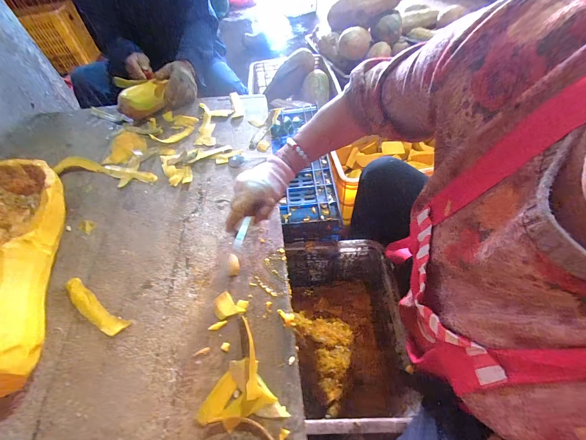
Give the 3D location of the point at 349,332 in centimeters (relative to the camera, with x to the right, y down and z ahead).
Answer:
(15.0, 29.7, 70.1)

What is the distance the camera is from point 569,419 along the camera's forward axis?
0.16m

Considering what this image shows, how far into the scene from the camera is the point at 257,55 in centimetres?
207.7

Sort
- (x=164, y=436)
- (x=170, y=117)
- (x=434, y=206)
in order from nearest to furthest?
(x=434, y=206) < (x=164, y=436) < (x=170, y=117)

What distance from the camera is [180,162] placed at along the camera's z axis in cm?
64.8

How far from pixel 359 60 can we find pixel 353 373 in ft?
4.39

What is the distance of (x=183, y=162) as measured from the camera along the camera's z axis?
648mm

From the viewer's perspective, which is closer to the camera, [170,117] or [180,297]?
[180,297]

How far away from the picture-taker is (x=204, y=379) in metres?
0.38

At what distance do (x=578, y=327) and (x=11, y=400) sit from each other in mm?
635

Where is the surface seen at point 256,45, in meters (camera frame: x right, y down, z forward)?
(-0.281, -1.338, 2.031)

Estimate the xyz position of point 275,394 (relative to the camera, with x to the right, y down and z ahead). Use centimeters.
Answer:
(-2.4, 24.1, 36.7)

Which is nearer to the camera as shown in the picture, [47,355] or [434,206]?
[434,206]

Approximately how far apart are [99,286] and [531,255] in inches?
22.97

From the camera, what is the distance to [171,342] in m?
0.41

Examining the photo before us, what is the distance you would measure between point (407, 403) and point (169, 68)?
40.40 inches

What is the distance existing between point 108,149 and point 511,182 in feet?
2.71

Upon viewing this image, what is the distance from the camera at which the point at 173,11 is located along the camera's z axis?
886 mm

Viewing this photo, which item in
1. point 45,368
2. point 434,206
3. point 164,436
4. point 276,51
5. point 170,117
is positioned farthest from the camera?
point 276,51

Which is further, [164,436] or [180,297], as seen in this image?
[180,297]

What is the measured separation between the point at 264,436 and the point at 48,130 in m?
0.96

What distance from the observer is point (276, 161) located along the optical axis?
0.45 m

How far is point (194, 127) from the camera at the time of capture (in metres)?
0.74
